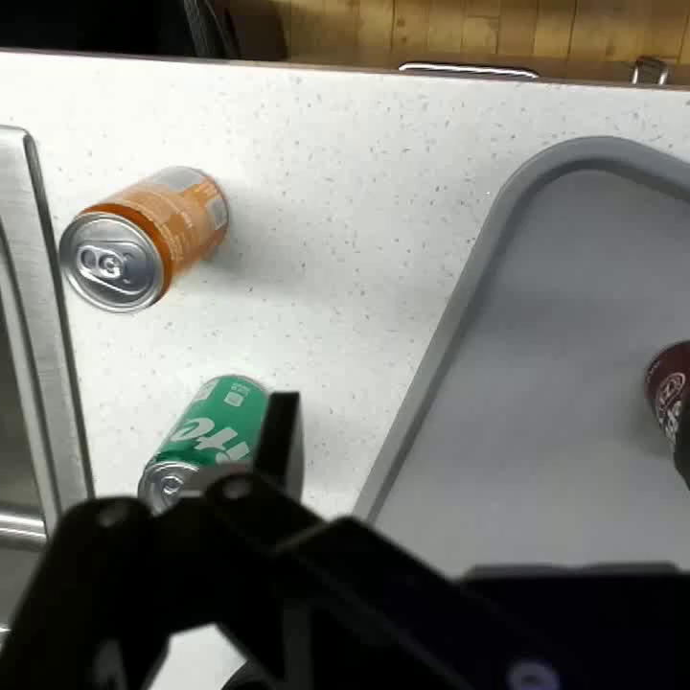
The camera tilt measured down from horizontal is 63°.
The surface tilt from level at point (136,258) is 5°.
